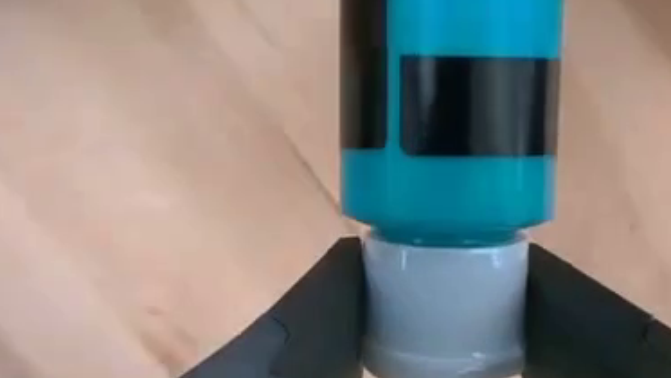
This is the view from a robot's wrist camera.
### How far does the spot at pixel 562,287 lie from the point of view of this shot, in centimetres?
8.2cm

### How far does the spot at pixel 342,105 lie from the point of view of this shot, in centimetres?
9.0cm

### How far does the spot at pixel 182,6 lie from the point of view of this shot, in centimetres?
19.6cm

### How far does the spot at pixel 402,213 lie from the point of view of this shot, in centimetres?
8.1cm

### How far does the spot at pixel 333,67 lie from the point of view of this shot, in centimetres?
19.5cm

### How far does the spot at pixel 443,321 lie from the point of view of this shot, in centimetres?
8.2cm

